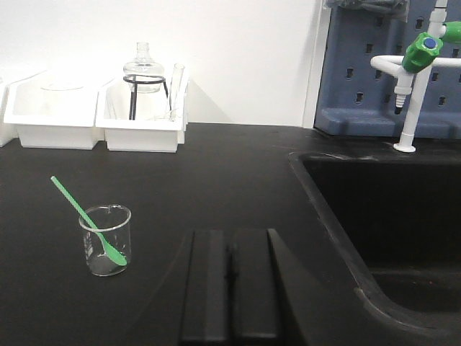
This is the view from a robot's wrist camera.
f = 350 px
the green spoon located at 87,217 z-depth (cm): 36
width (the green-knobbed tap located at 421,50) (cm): 4
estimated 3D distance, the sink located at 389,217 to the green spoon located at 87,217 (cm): 63
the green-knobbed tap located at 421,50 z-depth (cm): 50
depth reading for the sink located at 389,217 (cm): 76
